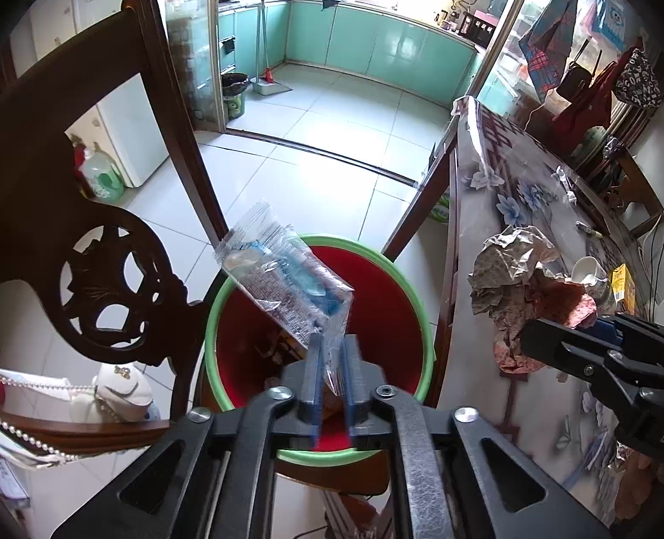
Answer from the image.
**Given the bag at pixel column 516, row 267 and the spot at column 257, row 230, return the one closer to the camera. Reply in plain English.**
The bag at pixel column 516, row 267 is the nearer one.

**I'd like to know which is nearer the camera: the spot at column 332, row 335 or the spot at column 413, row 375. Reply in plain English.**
Looks like the spot at column 332, row 335.

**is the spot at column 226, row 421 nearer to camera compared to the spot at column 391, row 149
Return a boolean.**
True

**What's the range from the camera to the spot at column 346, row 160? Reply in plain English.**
It's 135.9 cm away.

